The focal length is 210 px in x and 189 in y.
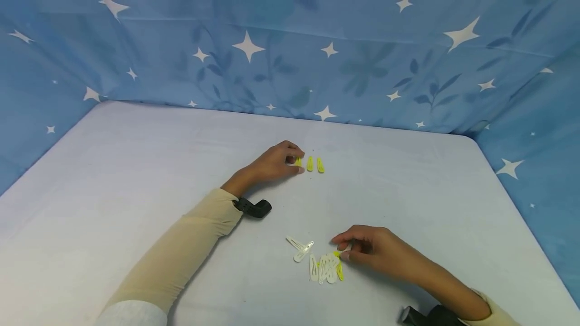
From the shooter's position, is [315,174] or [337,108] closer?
[315,174]

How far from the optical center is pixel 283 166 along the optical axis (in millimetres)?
417

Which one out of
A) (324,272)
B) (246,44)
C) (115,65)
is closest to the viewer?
(324,272)

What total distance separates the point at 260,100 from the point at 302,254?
15.76 inches

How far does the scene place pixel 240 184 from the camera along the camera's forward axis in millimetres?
371

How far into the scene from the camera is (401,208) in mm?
433

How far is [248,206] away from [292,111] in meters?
0.311

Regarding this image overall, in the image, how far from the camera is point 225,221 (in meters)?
0.345

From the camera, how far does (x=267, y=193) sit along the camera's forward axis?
0.426 m

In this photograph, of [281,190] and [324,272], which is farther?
[281,190]

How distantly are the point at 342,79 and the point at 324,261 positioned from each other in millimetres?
399

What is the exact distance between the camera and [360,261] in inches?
12.74

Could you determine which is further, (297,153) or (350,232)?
(297,153)

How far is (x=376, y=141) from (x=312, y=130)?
163 mm

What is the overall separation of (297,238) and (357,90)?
0.375 metres

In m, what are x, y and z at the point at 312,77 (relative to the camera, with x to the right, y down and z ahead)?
(0.056, -0.207, 0.460)

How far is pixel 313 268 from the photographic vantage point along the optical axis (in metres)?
0.347

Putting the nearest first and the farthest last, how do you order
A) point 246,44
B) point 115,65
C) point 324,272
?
point 324,272, point 246,44, point 115,65

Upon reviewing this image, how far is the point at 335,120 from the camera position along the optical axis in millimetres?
574

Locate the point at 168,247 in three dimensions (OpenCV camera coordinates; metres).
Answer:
(-0.159, 0.127, 0.287)

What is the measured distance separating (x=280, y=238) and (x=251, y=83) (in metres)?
0.383

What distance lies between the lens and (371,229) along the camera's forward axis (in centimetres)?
33.5

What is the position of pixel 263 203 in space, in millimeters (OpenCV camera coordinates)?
(-42, 84, 392)
